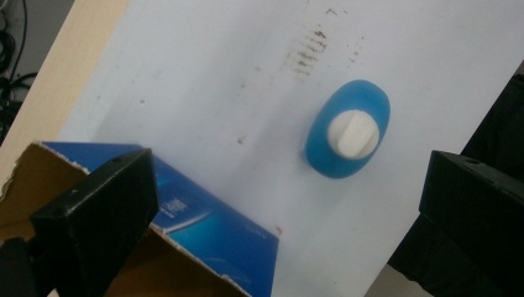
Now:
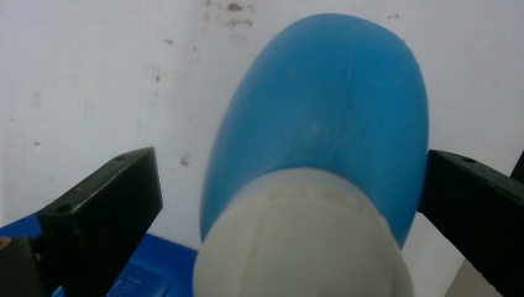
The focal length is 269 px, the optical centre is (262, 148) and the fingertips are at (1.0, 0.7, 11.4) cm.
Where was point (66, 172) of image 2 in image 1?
[153, 125]
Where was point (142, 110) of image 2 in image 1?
[225, 101]
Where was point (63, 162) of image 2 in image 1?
[155, 118]
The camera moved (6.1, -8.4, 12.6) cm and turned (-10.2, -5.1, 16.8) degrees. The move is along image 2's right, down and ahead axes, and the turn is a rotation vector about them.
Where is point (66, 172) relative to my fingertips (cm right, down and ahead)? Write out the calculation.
Match in image 1: (153, 125)
Lens distortion: small
Corrected for the turn = (153, 125) rotated by (10.2, 5.1, -16.8) degrees = (169, 107)
Disparity in x = 169 - 66 = 103 px
Pixels from centre = 169 - 262 = -93 px
Depth = (focal length × move right - pixels from centre × move ahead) / disparity = (269 × 6.1 - (-93) × 12.6) / 103 = (1640.9 - (-1171.8)) / 103 = 2812.7 / 103 = 27.3 cm
Right of the camera ≈ -20.1 cm
Down from the camera ≈ 2.4 cm
From the fingertips = (right, down, depth) - fingertips = (-20.1, 2.4, 27.3) - (1.0, 0.7, 11.4) = (-21.1, 1.7, 15.9) cm
Between the fingers? no
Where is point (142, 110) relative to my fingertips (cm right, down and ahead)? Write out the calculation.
Match in image 1: (225, 101)
Lens distortion: small
Corrected for the turn = (225, 101) rotated by (10.2, 5.1, -16.8) degrees = (228, 61)
Disparity in x = 228 - 142 = 86 px
Pixels from centre = 228 - 262 = -34 px
Depth = (focal length × move right - pixels from centre × move ahead) / disparity = (269 × 6.1 - (-34) × 12.6) / 86 = (1640.9 - (-428.4)) / 86 = 2069.3 / 86 = 24.1 cm
Right of the camera = (x - centre x) × depth / focal length = (142 - 262) × 24.1 / 269 = -10.8 cm
Down from the camera = (y - centre y) × depth / focal length = (110 - 148) × 24.1 / 269 = -3.4 cm
From the fingertips = (right, down, depth) - fingertips = (-10.8, -3.4, 24.1) - (1.0, 0.7, 11.4) = (-11.8, -4.1, 12.7) cm
Between the fingers? no
